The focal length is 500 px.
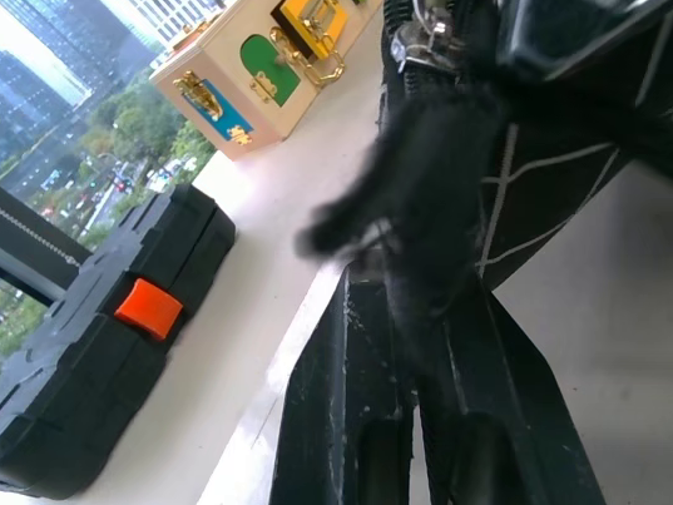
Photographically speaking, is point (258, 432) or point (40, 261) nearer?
point (258, 432)

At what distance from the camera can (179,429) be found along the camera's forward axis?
271 mm

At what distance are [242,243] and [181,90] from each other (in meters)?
0.183

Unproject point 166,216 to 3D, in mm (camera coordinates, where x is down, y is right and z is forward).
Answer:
(-25, -118, 348)

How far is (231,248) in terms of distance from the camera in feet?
1.252

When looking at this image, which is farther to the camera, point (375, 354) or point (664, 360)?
point (664, 360)

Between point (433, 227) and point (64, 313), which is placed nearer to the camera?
point (433, 227)

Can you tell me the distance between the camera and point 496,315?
0.239 feet

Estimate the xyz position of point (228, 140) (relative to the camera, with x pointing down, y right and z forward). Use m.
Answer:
(-0.111, -0.107, 0.498)

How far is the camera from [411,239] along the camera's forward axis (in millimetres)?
70

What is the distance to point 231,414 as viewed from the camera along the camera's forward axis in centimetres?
25.1

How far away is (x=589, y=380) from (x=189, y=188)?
0.295 metres

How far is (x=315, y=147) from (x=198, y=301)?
0.498 feet

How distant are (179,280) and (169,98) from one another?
0.226m

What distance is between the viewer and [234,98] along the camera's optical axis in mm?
442

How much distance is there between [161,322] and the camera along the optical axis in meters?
0.319

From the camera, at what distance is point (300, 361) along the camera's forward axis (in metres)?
0.071
